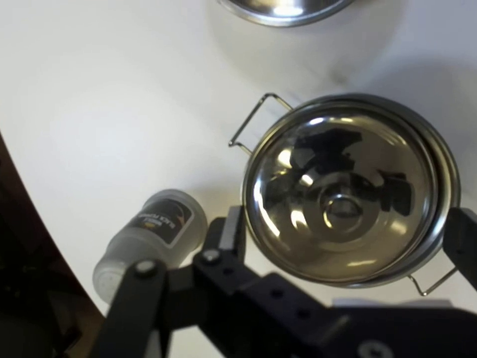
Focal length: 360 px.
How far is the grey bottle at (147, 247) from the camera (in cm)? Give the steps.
Actual size ~ 8.0 cm
Opposite edges: (98, 295), (196, 201)
Size in the image = sqrt((196 - 98)**2 + (295 - 201)**2) = 136 px
Distance from the camera = focal length * actual size / size in the image = 360 * 8.0 / 136 = 21.2 cm
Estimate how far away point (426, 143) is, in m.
0.167
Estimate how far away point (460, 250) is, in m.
0.148
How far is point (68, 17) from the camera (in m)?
0.218
